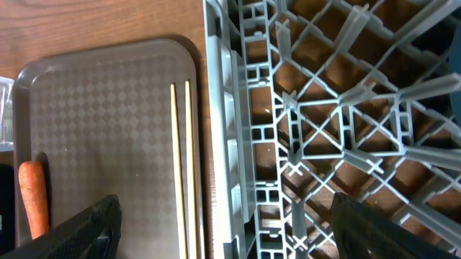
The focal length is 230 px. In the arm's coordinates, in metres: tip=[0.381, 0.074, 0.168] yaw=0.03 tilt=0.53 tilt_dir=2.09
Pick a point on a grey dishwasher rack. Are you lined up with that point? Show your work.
Grey dishwasher rack: at (325, 108)
Where the gripper would land: (269, 164)
Gap right in the picture ≈ 0.057 m
Gap up in the picture ≈ 0.060 m
Picture right, in the arm's axes = (cos(yaw), sin(yaw)) = (cos(0.03), sin(0.03)) = (1.000, 0.030)
Picture up, in the arm's axes = (-sin(yaw), cos(yaw)) = (-0.030, 1.000)
Move = gap right · picture right + gap up · picture up = 0.057 · (1.000, 0.030) + 0.060 · (-0.030, 1.000) = (0.055, 0.062) m
Goal = tip + move = (0.381, 0.074) + (0.055, 0.062) = (0.436, 0.136) m
Distance to move = √(0.055² + 0.062²) = 0.083 m
Lined up (within 0.02 m)? 0.083 ≥ 0.02, so no
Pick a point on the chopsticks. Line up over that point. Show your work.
Chopsticks: at (191, 165)
Where the gripper would land: (269, 164)
Gap right in the picture ≈ -0.093 m
Gap up in the picture ≈ -0.005 m
Picture right, in the arm's axes = (cos(yaw), sin(yaw)) = (cos(0.03), sin(0.03)) = (1.000, 0.030)
Picture up, in the arm's axes = (-sin(yaw), cos(yaw)) = (-0.030, 1.000)
Move = gap right · picture right + gap up · picture up = -0.093 · (1.000, 0.030) + (-0.005) · (-0.030, 1.000) = (-0.093, -0.008) m
Goal = tip + move = (0.381, 0.074) + (-0.093, -0.008) = (0.288, 0.066) m
Distance to move = √((-0.093)² + (-0.008)²) = 0.093 m
Lined up before moving (within 0.02 m)? 0.093 ≥ 0.02, so no
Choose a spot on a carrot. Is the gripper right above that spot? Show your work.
Carrot: at (32, 198)
Where the gripper would land: (269, 164)
Gap right in the picture ≈ -0.330 m
Gap up in the picture ≈ -0.059 m
Picture right, in the arm's axes = (cos(yaw), sin(yaw)) = (cos(0.03), sin(0.03)) = (1.000, 0.030)
Picture up, in the arm's axes = (-sin(yaw), cos(yaw)) = (-0.030, 1.000)
Move = gap right · picture right + gap up · picture up = -0.330 · (1.000, 0.030) + (-0.059) · (-0.030, 1.000) = (-0.328, -0.069) m
Goal = tip + move = (0.381, 0.074) + (-0.328, -0.069) = (0.053, 0.005) m
Distance to move = √((-0.328)² + (-0.069)²) = 0.335 m
Lined up (within 0.02 m)? 0.335 ≥ 0.02, so no
